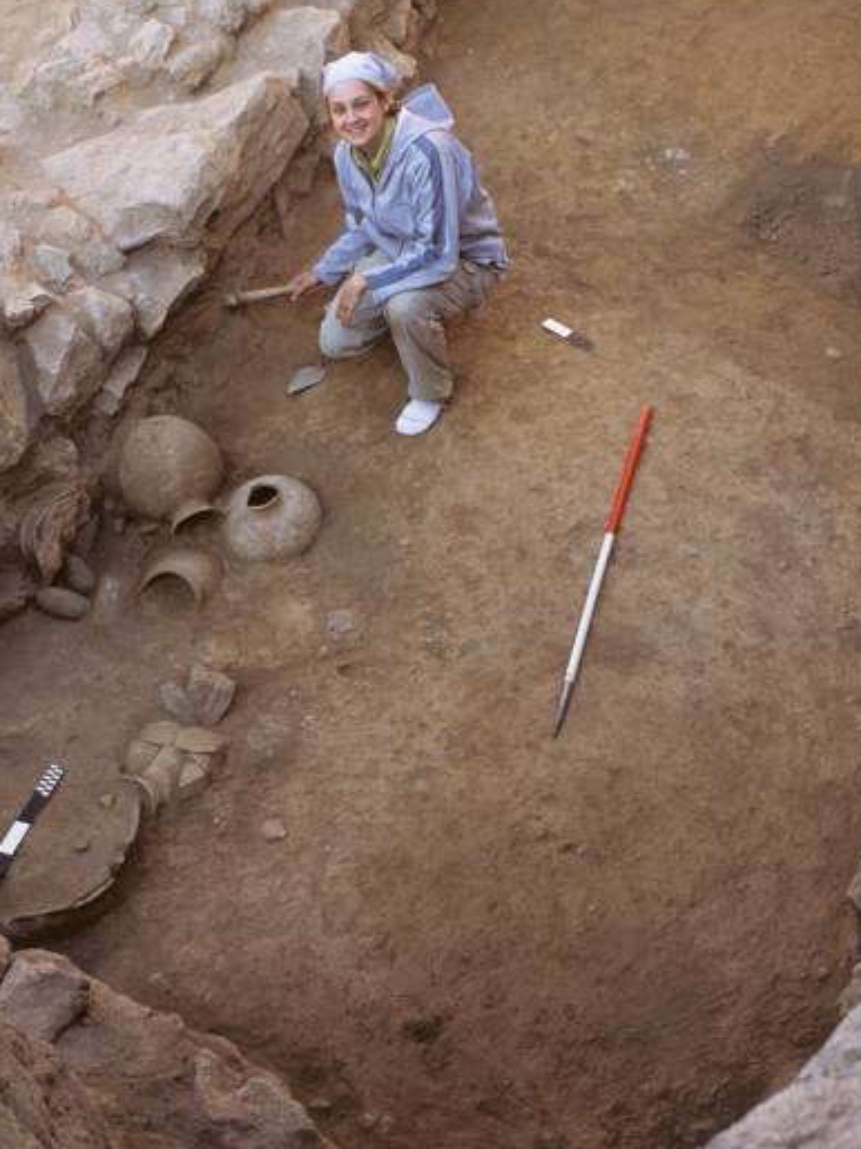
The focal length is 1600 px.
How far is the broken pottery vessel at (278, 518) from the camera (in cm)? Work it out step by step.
Opposite edges: (221, 520), (322, 520)
Physical size ≈ 31.9 cm
Apparent size = 322 - 221 = 101 px
Depth = focal length × physical size / apparent size = 1600 × 31.9 / 101 = 505.3 cm
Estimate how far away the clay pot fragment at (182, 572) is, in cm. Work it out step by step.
Opposite edges: (148, 564), (218, 580)
Physical size ≈ 22.5 cm
Apparent size = √((218 - 148)² + (580 - 564)²) = 72 px
Depth = focal length × physical size / apparent size = 1600 × 22.5 / 72 = 500.0 cm
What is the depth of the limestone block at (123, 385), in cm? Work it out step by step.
Opposite edges: (141, 344), (100, 416)
Physical size ≈ 26.9 cm
Apparent size = √((141 - 100)² + (416 - 344)²) = 83 px
Depth = focal length × physical size / apparent size = 1600 × 26.9 / 83 = 518.6 cm
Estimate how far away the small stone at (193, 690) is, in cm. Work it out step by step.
Opposite edges: (158, 695), (237, 695)
Physical size ≈ 23.4 cm
Apparent size = 237 - 158 = 79 px
Depth = focal length × physical size / apparent size = 1600 × 23.4 / 79 = 473.9 cm
